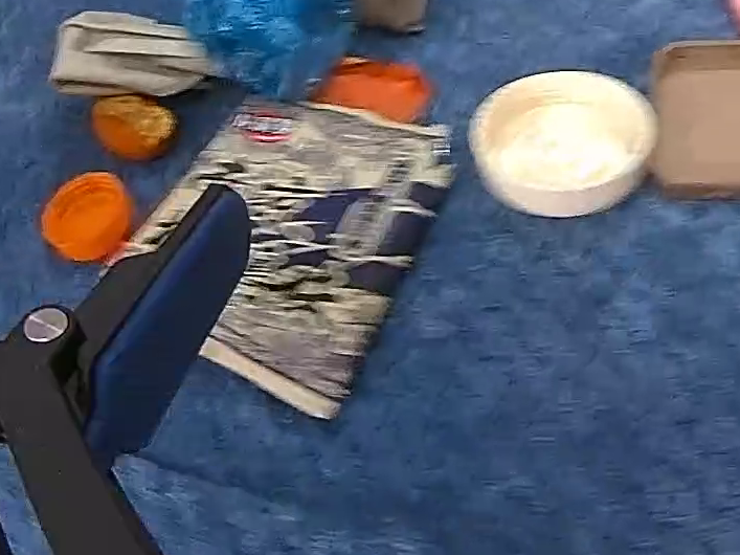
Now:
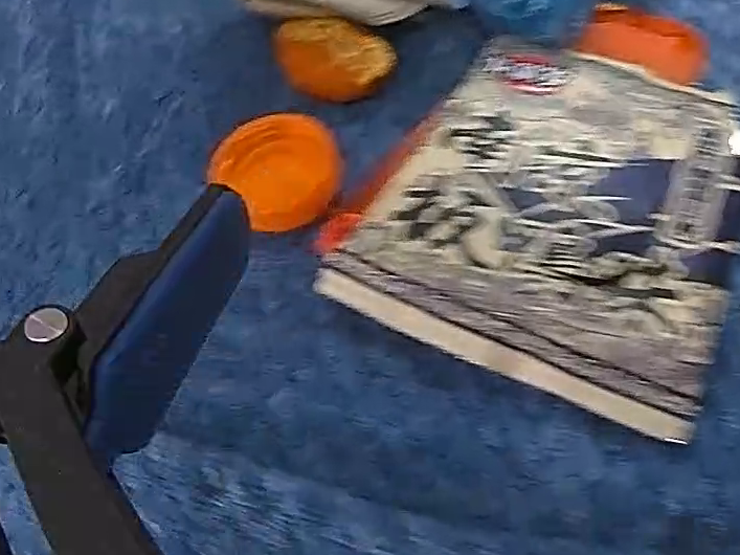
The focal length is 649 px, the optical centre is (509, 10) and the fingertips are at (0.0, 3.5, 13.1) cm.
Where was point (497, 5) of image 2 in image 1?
[241, 72]
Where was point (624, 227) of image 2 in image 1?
[314, 246]
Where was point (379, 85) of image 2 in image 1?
[166, 144]
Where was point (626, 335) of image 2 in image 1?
[290, 329]
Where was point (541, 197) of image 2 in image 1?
[256, 223]
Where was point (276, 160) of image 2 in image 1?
[90, 209]
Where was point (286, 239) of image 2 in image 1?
[90, 266]
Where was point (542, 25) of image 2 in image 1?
[276, 85]
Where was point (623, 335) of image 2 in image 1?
[288, 329]
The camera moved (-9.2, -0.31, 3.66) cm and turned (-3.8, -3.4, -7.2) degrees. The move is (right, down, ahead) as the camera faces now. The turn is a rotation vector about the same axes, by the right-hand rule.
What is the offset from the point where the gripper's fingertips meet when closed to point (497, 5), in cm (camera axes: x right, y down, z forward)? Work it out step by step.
Match in image 1: (241, 72)
Lens distortion: too large to triangulate
Depth by eye ≈ 21.8 cm
Right of the camera = (x - centre x) · depth / focal length = (497 - 509) · 21.8 / 649 = -0.4 cm
Down from the camera = (y - centre y) · depth / focal length = (5 - 10) · 21.8 / 649 = -0.2 cm
From the fingertips = (right, down, depth) - fingertips = (-0.4, -0.2, 21.8) - (0.0, 3.5, 13.1) = (-0.4, -3.7, 8.7) cm
Between the fingers? no
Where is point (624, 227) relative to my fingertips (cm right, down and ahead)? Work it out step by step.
Match in image 1: (314, 246)
Lens distortion: too large to triangulate
Depth by eye ≈ 16.7 cm
Right of the camera ≈ 3.1 cm
Down from the camera ≈ 5.9 cm
From the fingertips = (right, down, depth) - fingertips = (3.1, 5.9, 16.7) - (0.0, 3.5, 13.1) = (3.1, 2.4, 3.6) cm
Between the fingers? no
